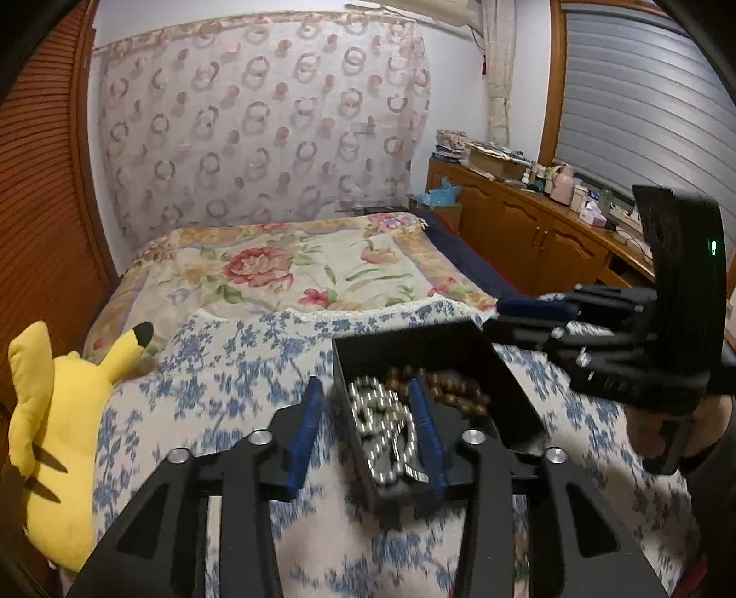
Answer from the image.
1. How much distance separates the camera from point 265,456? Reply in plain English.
It's roughly 0.071m from the lens.
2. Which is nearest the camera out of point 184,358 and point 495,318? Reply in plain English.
Point 495,318, by the look of it.
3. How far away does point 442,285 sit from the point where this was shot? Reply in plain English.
Around 0.900m.
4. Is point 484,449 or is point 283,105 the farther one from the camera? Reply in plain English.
Point 283,105 is more distant.
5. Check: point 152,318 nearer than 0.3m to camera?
No
